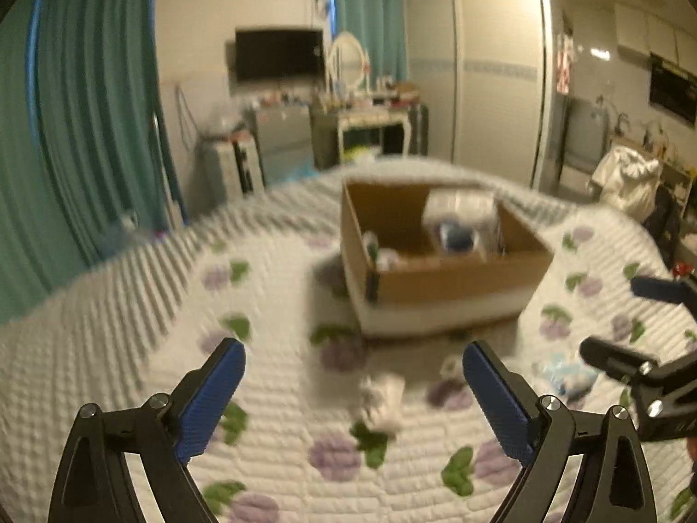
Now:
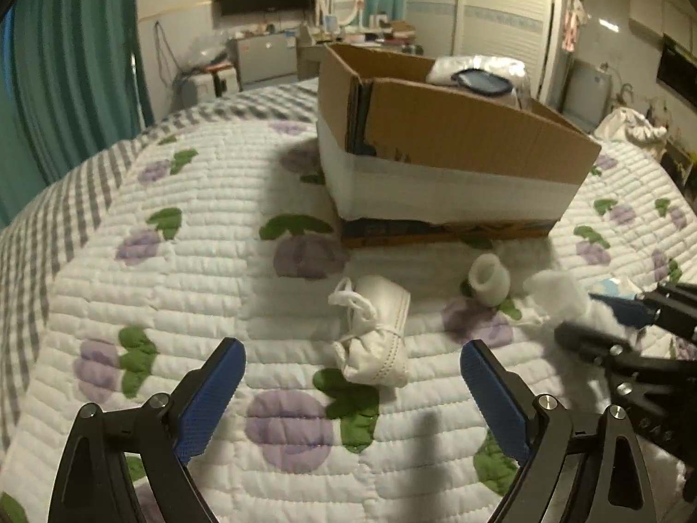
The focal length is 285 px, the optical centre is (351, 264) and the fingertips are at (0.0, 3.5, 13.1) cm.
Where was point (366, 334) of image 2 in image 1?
[379, 403]
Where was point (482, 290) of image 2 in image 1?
[453, 376]
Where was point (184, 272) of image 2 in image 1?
[260, 364]
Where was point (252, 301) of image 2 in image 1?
[308, 385]
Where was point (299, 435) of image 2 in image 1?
[341, 460]
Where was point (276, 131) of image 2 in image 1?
[309, 247]
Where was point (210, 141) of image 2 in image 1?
[258, 254]
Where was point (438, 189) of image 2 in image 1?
[425, 314]
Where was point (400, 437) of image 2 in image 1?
[399, 460]
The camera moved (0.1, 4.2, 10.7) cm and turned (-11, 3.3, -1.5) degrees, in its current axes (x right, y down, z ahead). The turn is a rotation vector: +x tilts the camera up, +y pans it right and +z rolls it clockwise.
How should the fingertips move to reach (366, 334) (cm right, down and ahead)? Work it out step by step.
Same point in image 1: (379, 403)
Lens distortion: small
Without the rotation = (379, 403) rotated by (11, -3.3, 1.5) degrees = (358, 340)
Parallax in x = 358 - 366 = -8 px, too small to triangulate
Depth by eye: about 12.9 cm
Right of the camera = (x - centre x) * depth / focal length = (366 - 351) * 12.9 / 285 = 0.7 cm
Down from the camera = (y - centre y) * depth / focal length = (334 - 264) * 12.9 / 285 = 3.2 cm
From the fingertips = (right, down, depth) - fingertips = (0.7, 3.2, 12.9) - (0.0, 3.5, 13.1) = (0.7, -0.3, -0.2) cm
Between the fingers? yes
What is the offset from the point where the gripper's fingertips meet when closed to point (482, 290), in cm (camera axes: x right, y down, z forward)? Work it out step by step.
Same point in image 1: (453, 376)
Lens distortion: too large to triangulate
Depth by eye: about 14.2 cm
Right of the camera: about 7.1 cm
Down from the camera: about 1.4 cm
From the fingertips = (right, down, depth) - fingertips = (7.1, 1.4, 14.2) - (0.0, 3.5, 13.1) = (7.1, -2.1, 1.1) cm
Between the fingers? no
